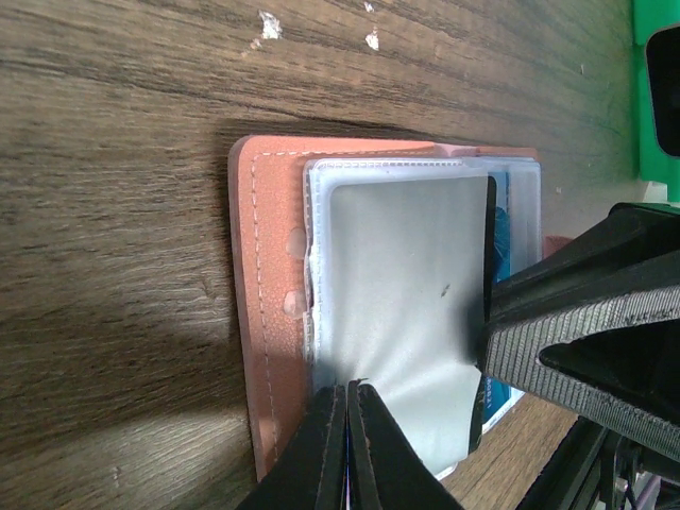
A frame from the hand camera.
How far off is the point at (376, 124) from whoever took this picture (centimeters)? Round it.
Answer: 11 centimeters
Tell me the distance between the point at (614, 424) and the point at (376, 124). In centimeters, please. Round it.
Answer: 10 centimeters
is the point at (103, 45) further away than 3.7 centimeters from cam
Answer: yes
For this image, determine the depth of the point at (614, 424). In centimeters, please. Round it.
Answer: 11 centimeters
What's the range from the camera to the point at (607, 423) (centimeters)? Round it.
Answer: 11 centimeters
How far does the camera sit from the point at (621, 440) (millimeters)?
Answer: 346 millimeters
